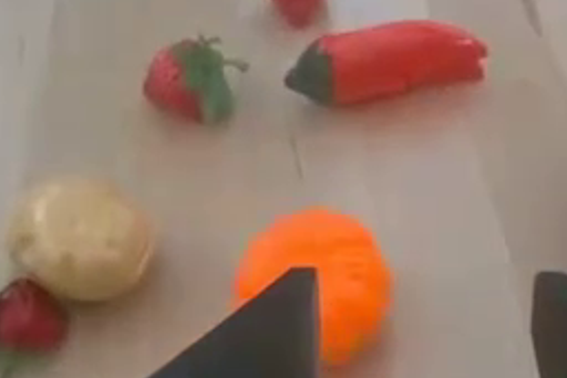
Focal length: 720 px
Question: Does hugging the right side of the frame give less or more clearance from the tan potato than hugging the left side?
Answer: more

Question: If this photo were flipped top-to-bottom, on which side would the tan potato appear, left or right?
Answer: left

